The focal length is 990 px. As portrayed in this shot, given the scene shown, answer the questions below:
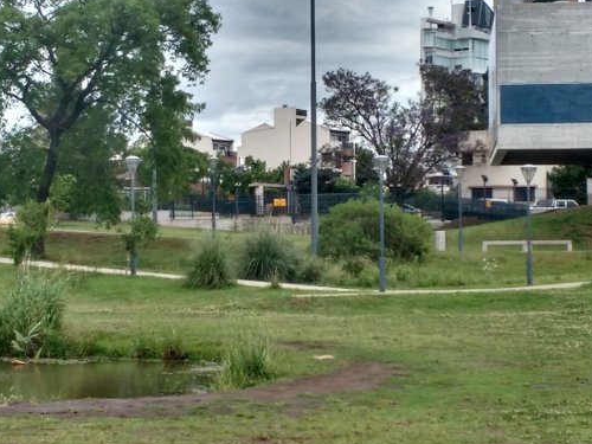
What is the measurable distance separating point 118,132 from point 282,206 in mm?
27287

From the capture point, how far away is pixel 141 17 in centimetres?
3650

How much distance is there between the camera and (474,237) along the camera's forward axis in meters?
51.9

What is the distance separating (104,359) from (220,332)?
241 centimetres

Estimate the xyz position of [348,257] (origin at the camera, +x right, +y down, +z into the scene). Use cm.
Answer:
(185, 125, 3484)

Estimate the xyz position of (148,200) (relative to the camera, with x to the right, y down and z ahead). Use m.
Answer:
(-7.22, -1.04, 48.21)

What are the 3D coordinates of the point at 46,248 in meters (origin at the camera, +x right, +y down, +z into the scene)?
(-11.07, 1.16, 43.64)

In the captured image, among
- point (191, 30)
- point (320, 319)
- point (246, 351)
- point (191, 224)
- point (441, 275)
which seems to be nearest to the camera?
point (246, 351)

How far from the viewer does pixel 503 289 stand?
2721cm

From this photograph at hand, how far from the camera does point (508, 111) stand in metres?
53.7

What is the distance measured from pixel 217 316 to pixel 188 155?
67.3ft

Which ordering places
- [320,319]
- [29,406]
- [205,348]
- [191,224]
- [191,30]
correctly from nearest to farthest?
[29,406]
[205,348]
[320,319]
[191,30]
[191,224]

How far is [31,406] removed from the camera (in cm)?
1249

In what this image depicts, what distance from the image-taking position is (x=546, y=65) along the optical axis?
5305 centimetres

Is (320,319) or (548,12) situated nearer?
(320,319)

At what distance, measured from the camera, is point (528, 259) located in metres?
29.6

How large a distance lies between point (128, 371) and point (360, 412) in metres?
6.98

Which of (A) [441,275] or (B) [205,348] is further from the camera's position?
(A) [441,275]

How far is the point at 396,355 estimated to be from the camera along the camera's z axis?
660 inches

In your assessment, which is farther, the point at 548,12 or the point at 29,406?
the point at 548,12

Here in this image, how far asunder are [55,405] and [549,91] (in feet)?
148

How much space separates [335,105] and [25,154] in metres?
39.4

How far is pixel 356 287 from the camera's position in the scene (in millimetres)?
30712
